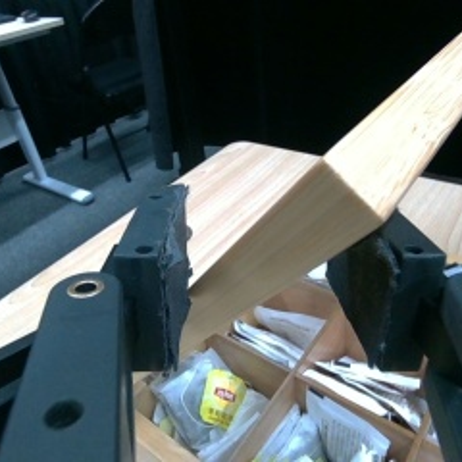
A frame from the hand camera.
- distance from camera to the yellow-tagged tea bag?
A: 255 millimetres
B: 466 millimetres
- A
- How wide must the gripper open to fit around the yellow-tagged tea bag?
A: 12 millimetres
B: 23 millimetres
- B
